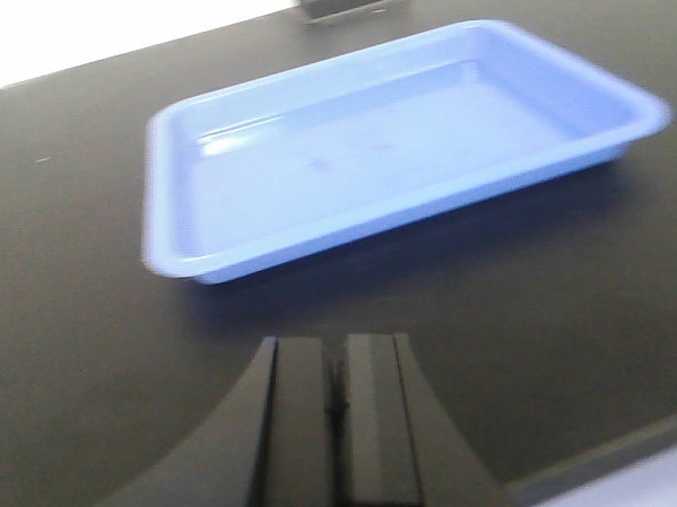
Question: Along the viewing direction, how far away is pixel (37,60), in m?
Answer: 0.75 m

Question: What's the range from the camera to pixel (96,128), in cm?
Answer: 57 cm

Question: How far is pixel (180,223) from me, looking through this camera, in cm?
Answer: 37 cm

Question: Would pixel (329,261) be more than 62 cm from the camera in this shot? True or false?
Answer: False

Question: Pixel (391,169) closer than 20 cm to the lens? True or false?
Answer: False

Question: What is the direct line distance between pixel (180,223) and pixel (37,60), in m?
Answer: 0.55 m

